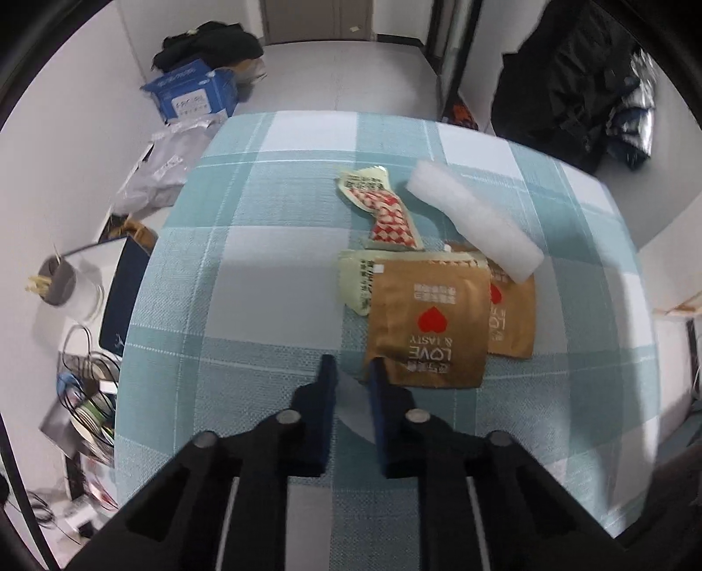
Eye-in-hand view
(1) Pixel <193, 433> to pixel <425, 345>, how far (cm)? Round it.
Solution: 13 centimetres
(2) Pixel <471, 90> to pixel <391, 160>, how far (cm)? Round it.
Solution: 100 centimetres
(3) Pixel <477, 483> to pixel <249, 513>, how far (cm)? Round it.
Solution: 6 centimetres
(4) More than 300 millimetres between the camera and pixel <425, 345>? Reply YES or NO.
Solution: NO
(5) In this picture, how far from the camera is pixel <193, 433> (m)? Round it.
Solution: 0.11 metres
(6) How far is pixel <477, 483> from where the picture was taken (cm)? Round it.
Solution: 6 centimetres
